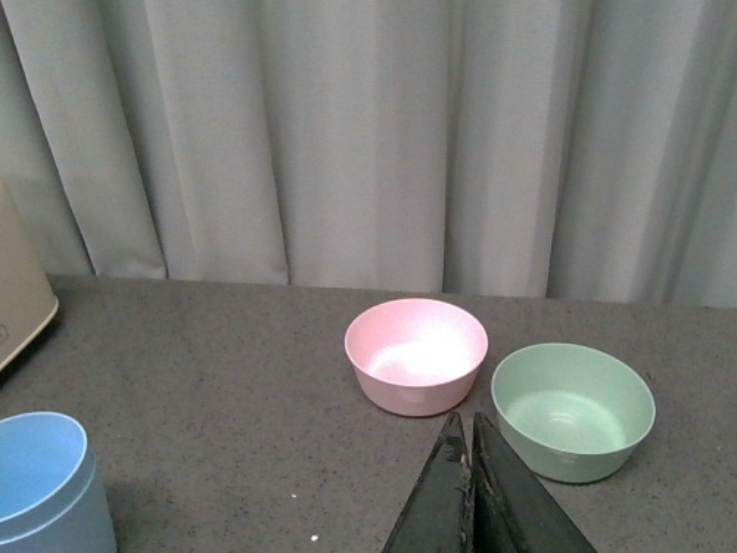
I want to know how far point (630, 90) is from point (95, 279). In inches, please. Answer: About 23.6 inches apart.
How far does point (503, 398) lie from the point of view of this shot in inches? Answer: Roughly 18.0 inches.
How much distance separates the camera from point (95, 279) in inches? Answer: I'd say 26.8 inches.
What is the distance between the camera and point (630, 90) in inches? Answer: I'd estimate 21.1 inches.
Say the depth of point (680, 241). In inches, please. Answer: Point (680, 241) sits about 24.4 inches away.
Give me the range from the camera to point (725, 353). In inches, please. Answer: Somewhere near 20.9 inches.
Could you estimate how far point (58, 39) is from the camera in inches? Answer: Looks like 20.7 inches.
